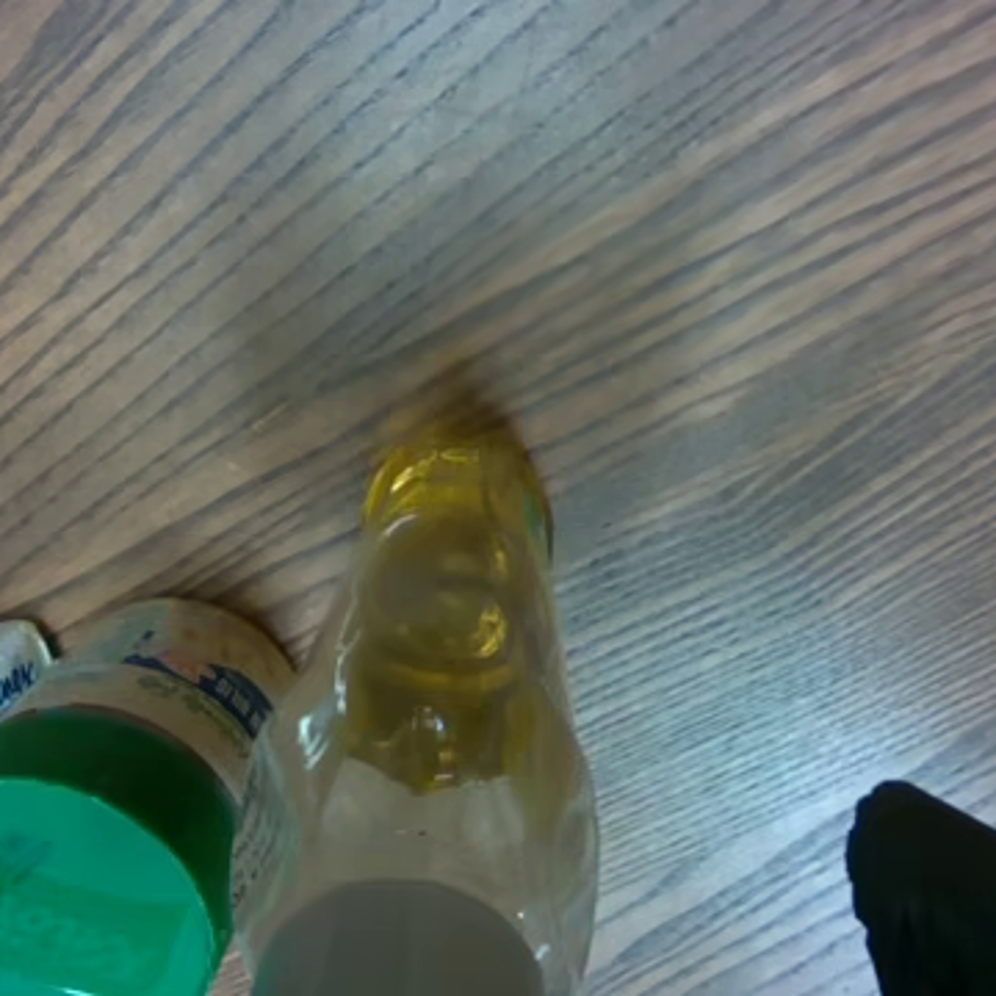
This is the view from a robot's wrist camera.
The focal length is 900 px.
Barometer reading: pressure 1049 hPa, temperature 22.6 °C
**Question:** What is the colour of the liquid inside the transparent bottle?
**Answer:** The liquid is yellow.

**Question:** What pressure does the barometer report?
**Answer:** 1049 hPa

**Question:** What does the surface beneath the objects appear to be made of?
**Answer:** The surface appears to be made of wood or a wood-grain laminate.

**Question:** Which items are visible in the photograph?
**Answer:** A clear bottle of yellow liquid, a green-lidded container, a partly visible labelled item, and a dark gripper part

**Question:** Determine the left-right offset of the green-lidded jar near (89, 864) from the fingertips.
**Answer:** From here, 0.061 m left.

